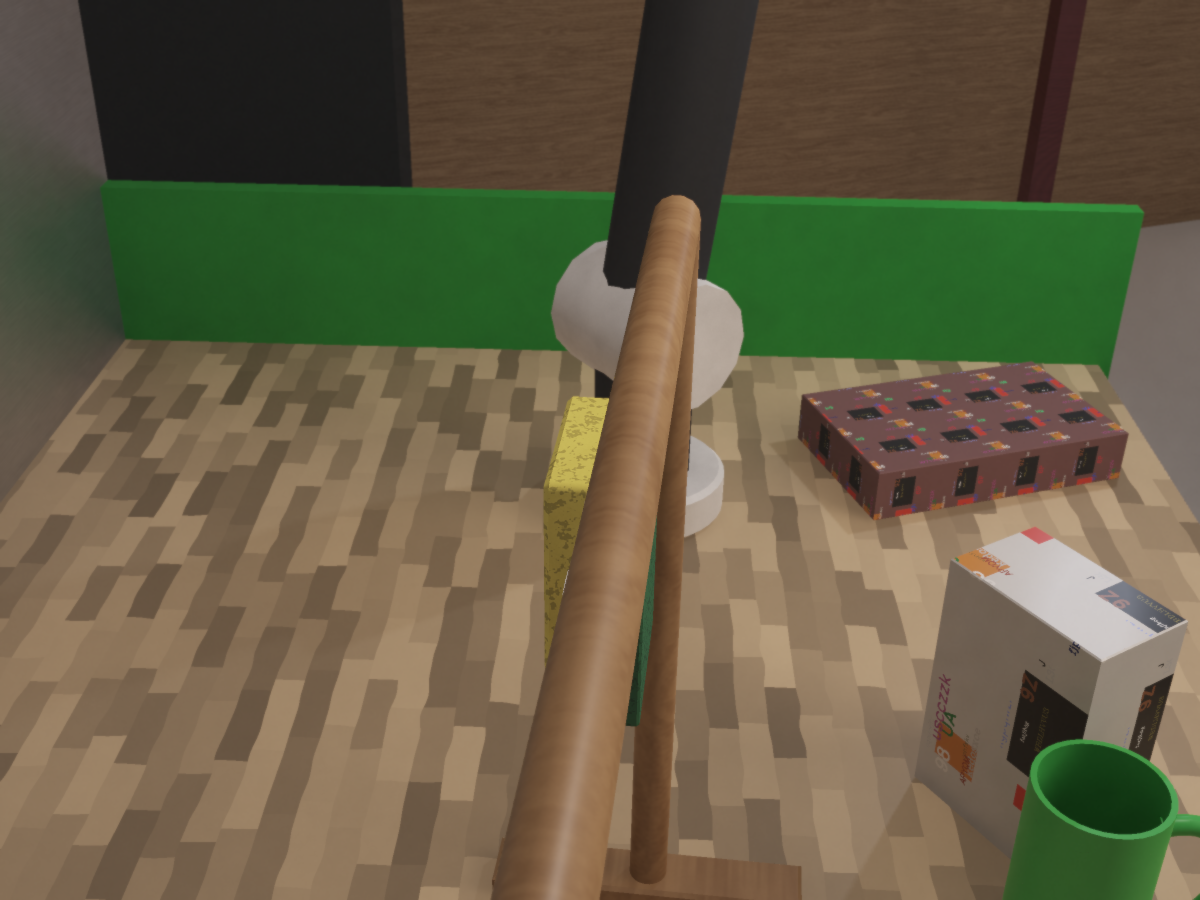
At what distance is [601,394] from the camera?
3.296ft

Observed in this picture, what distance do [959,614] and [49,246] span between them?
790mm

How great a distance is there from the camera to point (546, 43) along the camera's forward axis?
3176 mm

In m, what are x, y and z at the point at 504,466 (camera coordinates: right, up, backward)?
(-0.076, -0.013, -1.115)

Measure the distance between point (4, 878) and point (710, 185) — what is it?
23.23 inches

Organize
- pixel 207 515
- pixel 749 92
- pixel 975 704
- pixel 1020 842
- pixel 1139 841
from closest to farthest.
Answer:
pixel 1139 841, pixel 1020 842, pixel 975 704, pixel 207 515, pixel 749 92

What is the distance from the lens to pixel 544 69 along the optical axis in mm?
3203

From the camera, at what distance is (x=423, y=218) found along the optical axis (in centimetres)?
124.2

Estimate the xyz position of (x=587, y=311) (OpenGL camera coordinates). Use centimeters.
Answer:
(-0.9, 9.7, -97.5)

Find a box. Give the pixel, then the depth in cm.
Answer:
(1037, 673), 70.2 cm

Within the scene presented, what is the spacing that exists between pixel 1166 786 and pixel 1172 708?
9.11 inches

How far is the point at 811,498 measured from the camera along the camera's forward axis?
1.080m

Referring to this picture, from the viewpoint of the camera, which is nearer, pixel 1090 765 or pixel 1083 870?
pixel 1083 870

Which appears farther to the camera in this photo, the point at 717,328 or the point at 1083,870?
the point at 717,328

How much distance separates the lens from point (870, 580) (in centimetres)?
98.5

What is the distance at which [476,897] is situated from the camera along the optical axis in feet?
2.390

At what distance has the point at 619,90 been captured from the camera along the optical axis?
3294 millimetres

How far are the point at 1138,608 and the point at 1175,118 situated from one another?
12.000ft
